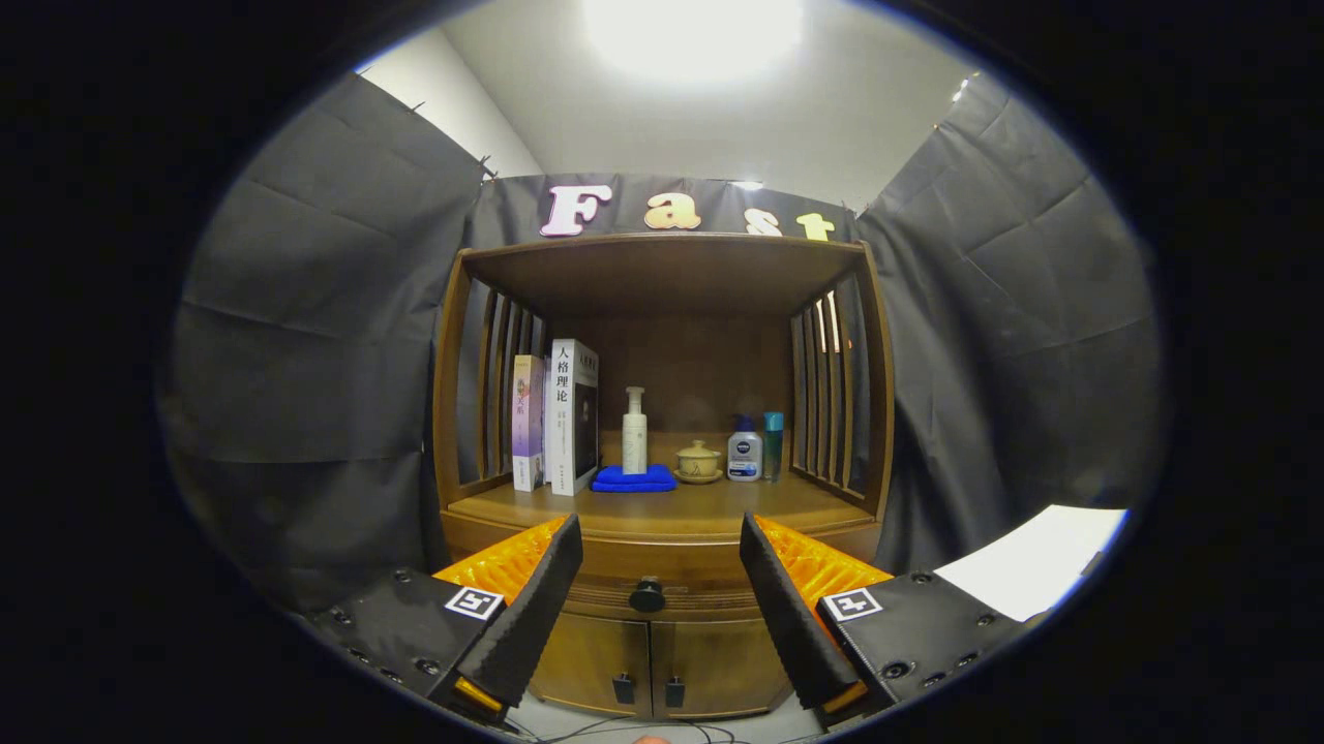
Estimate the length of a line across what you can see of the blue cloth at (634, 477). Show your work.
True size ≈ 12.4 cm
Opposite edges: (595, 479), (673, 477)
Size in the image = √((673 − 595)² + (479 − 477)²) = 78 px
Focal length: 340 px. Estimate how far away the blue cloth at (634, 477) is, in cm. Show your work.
Distance = focal length × true size / size in the image = 340 × 12.4 / 78 = 54.1 cm
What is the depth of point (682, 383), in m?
0.688
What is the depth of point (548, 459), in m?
0.523
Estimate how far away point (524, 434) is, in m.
0.470
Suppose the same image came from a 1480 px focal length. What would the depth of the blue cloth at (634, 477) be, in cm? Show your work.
Distance = focal length × true size / size in the image = 1480 × 12.4 / 78 = 235.3 cm
